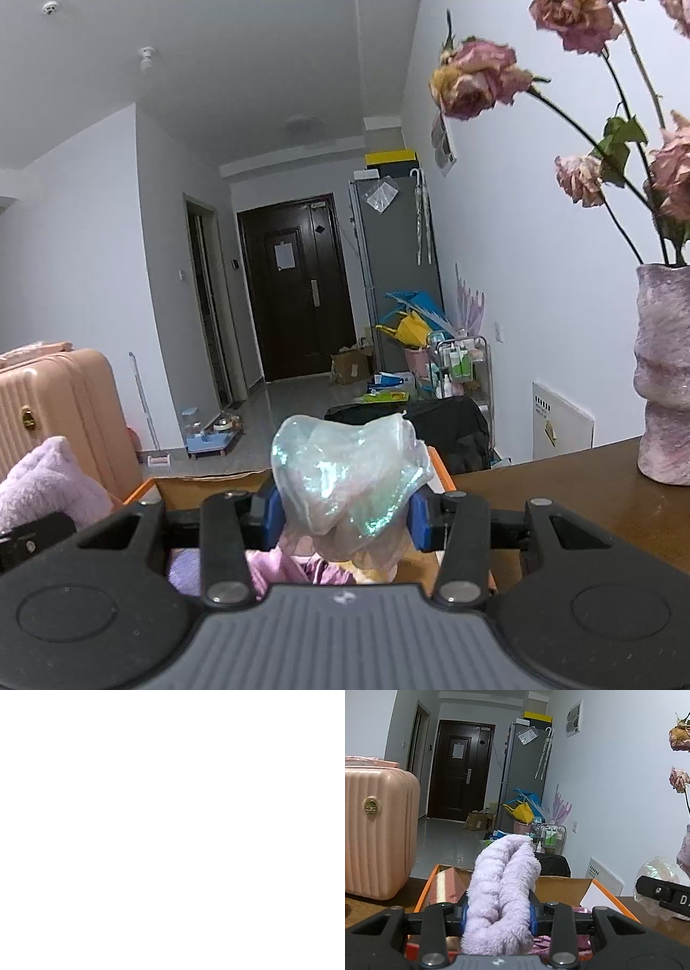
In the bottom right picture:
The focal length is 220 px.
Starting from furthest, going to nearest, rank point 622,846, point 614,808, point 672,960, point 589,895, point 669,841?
1. point 614,808
2. point 622,846
3. point 669,841
4. point 589,895
5. point 672,960

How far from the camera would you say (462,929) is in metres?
0.096

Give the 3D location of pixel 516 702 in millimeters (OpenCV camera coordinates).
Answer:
(33, -2584, 4006)

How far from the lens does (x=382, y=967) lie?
0.149ft

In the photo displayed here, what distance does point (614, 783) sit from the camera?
1.313 metres

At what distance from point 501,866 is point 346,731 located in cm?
302.9

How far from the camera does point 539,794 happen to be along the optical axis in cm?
302.4

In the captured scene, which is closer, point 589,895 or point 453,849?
point 589,895

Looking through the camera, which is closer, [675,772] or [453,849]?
[675,772]

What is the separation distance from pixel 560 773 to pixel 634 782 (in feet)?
4.391

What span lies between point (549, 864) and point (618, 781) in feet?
2.219

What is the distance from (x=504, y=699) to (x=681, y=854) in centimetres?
444.9

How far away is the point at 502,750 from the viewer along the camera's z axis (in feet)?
14.856

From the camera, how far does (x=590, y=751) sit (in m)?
1.686

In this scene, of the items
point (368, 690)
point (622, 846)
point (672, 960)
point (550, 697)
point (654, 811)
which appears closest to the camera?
point (672, 960)

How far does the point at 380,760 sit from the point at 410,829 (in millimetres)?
154

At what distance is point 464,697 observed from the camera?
12.613ft

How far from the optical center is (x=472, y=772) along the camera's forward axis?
4539 mm

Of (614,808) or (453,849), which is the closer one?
(614,808)

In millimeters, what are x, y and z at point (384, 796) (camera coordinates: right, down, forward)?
(-198, -53, 292)

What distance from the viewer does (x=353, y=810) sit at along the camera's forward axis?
0.936 feet

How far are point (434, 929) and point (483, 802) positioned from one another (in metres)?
4.743

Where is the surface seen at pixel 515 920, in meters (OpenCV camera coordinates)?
(0.000, 0.044, 0.102)
